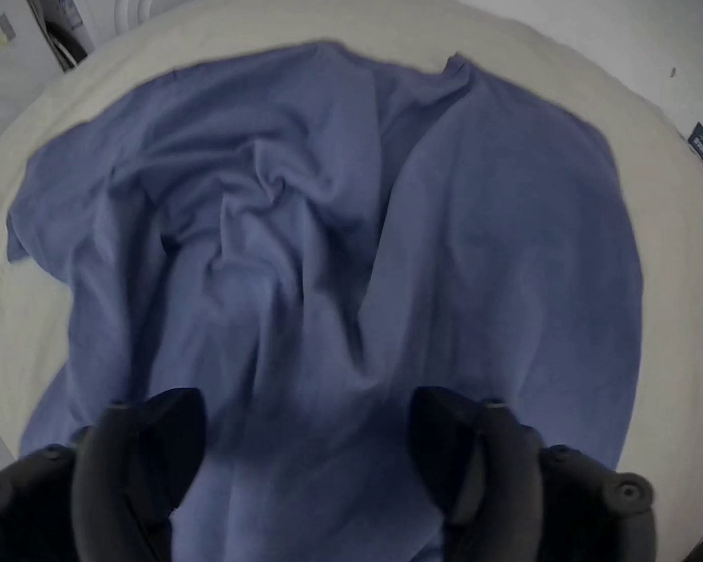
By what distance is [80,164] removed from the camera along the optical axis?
15.0 centimetres

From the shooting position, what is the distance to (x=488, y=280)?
167 millimetres

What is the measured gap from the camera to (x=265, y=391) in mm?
137

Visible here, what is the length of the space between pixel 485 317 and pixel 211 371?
0.16 meters

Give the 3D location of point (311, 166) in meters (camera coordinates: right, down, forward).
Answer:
(-0.023, -0.070, 0.162)

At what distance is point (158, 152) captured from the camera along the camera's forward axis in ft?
0.50

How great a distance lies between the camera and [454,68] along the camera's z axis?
22.8 cm

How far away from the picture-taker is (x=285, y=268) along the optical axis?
0.15m

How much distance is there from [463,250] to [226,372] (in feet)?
0.51

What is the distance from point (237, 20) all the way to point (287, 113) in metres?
0.32

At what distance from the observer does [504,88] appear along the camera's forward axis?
224mm

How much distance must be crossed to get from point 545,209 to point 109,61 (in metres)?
0.60

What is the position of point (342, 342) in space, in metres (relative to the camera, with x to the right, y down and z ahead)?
(-0.004, 0.031, 0.139)

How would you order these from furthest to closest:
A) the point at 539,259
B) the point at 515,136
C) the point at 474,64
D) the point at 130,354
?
1. the point at 474,64
2. the point at 515,136
3. the point at 539,259
4. the point at 130,354

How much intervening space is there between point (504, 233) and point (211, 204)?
0.635ft

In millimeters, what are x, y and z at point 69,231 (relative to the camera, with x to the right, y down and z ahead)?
(-204, -33, 135)

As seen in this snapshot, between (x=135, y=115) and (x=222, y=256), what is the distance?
171 mm

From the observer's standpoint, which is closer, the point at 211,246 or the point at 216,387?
the point at 216,387

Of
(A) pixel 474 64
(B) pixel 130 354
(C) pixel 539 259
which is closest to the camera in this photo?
(B) pixel 130 354

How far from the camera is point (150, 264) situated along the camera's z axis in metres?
0.14

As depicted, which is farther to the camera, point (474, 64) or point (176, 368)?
point (474, 64)

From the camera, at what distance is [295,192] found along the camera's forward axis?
0.16 meters
